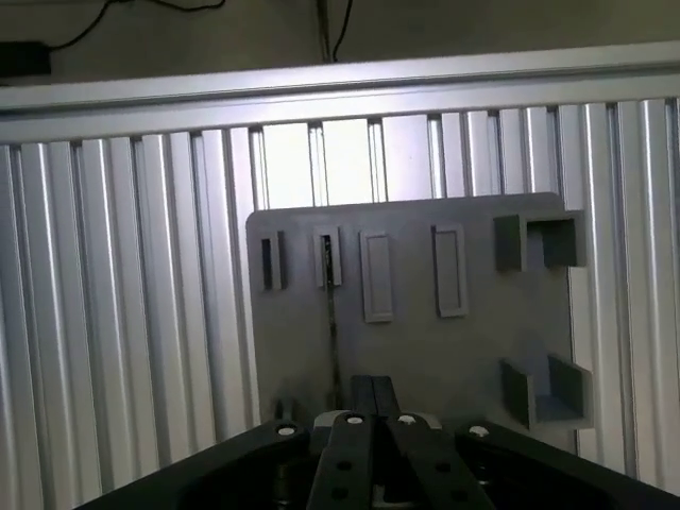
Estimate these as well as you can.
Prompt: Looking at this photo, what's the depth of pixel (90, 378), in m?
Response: 0.279 meters.

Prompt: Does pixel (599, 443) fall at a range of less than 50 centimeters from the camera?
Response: Yes.

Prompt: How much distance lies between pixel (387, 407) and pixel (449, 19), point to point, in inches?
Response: 48.4 inches.

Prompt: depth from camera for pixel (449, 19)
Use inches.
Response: 43.5 inches.

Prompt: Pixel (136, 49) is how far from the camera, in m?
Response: 1.126 meters.

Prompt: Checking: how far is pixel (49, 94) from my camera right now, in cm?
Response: 27.3 centimeters.

